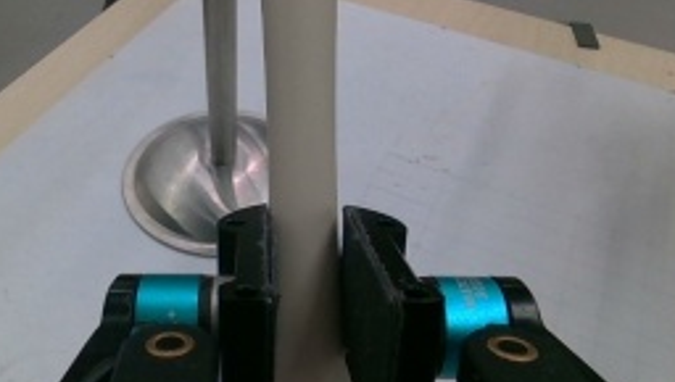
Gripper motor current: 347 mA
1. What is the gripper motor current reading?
It is 347 mA.
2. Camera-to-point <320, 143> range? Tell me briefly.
Close to 94 millimetres.
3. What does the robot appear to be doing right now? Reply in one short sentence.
It seems to be holding a pale rod upright between its gripper fingers.
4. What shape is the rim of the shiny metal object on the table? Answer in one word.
Round
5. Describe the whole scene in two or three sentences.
A gripper with black fingers and bright blue metallic parts has a pale upright rod between its jaws. Behind it, a shiny silver dish-like object with a thin grey rod rising in front of it or from it rests on a whitish surface. The surface has a light wooden border, with a small dark piece on it near the top right.
